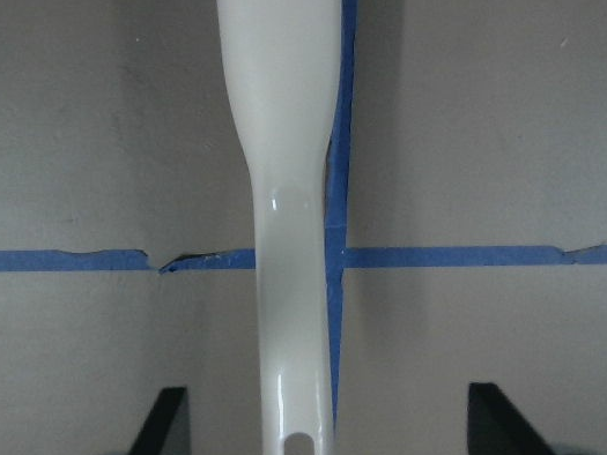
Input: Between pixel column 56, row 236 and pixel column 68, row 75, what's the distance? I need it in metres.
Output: In the real scene, pixel column 56, row 236 and pixel column 68, row 75 are separated by 0.069m, point to point.
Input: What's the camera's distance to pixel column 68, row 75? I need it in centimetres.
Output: Pixel column 68, row 75 sits 20.8cm from the camera.
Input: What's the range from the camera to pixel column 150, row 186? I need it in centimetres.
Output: The distance from the camera to pixel column 150, row 186 is 22.5cm.
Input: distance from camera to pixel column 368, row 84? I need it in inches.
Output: The camera is separated from pixel column 368, row 84 by 8.7in.
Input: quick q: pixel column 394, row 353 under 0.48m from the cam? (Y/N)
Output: Y.
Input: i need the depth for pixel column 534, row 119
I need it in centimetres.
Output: From the viewpoint of this photo, pixel column 534, row 119 is 23.2cm away.
